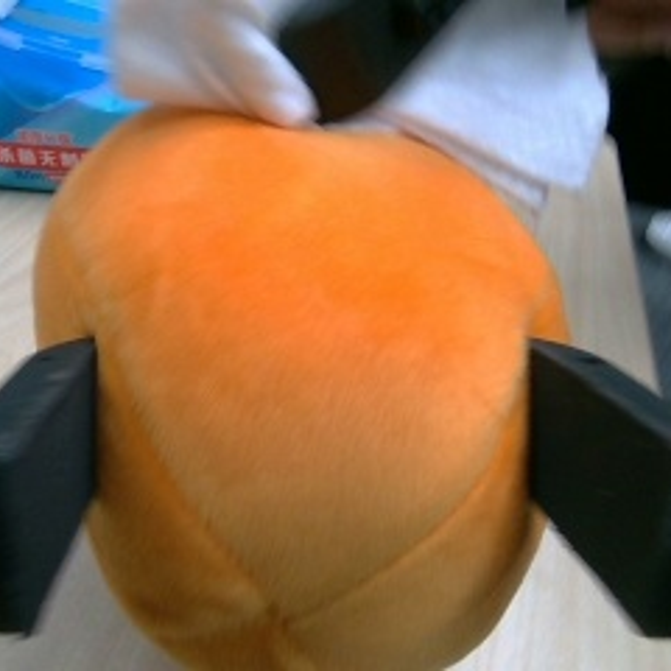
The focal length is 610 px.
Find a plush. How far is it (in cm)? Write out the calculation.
Pixel: (300, 278)
Edge pixels: (99, 378), (527, 427)
Span in pixels = sqrt((527 - 99)**2 + (427 - 378)**2) = 431 px
Physical span ~ 5.9 cm
Distance = focal length * physical span / span in pixels = 610 * 5.9 / 431 = 8.4 cm
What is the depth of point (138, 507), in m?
0.078
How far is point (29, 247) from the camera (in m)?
0.268
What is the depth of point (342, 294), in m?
0.078
